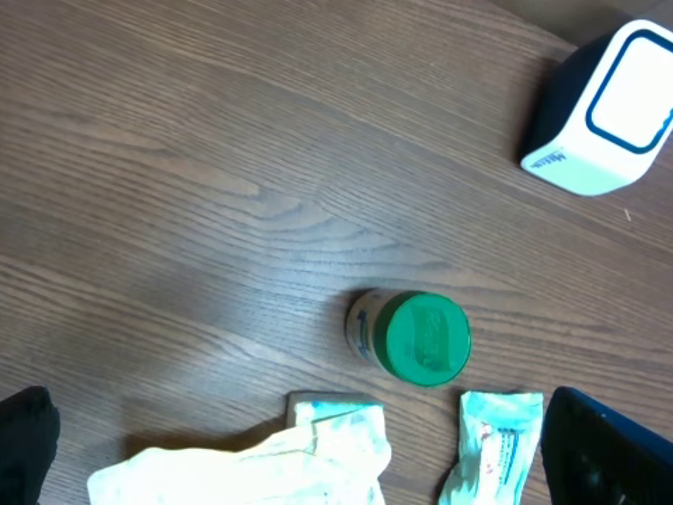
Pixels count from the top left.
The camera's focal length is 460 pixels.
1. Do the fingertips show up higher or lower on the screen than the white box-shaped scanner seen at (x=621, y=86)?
Lower
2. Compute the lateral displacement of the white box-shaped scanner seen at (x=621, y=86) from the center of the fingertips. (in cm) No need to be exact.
Right 28 centimetres
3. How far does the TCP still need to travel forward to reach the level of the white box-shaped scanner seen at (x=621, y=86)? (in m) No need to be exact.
0.32 metres
